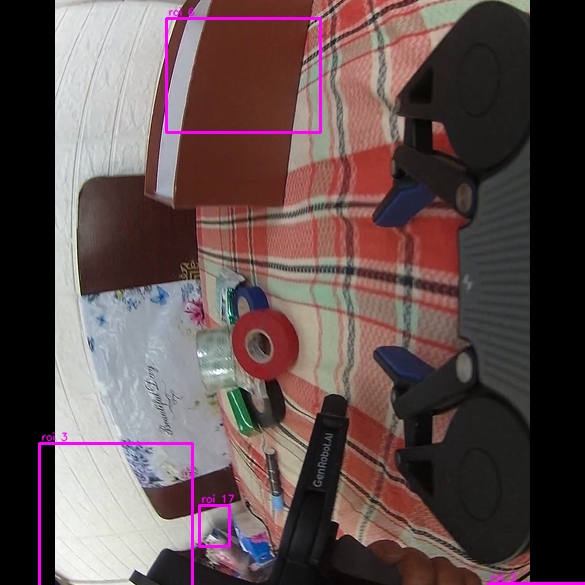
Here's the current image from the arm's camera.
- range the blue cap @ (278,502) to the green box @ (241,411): 0.189 meters
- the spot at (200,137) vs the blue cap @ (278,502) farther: The blue cap @ (278,502)
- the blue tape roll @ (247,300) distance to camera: 0.311 meters
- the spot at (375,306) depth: 0.178 meters
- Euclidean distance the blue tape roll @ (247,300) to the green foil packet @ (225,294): 0.043 meters
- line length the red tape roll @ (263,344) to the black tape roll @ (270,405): 0.073 meters
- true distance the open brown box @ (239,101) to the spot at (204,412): 0.575 meters
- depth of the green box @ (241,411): 0.336 meters
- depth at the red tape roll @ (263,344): 0.289 meters
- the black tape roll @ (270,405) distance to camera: 0.299 meters
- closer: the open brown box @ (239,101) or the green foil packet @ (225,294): The open brown box
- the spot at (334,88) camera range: 0.172 meters
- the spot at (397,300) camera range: 0.163 meters
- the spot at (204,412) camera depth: 0.561 meters
